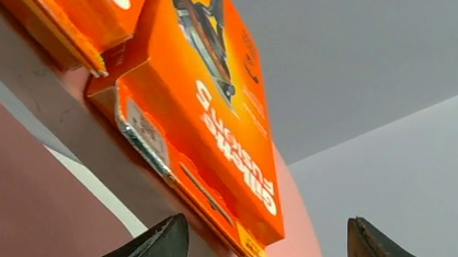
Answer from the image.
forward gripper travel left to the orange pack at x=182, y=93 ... 1.2 in.
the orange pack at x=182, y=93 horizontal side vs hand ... Left.
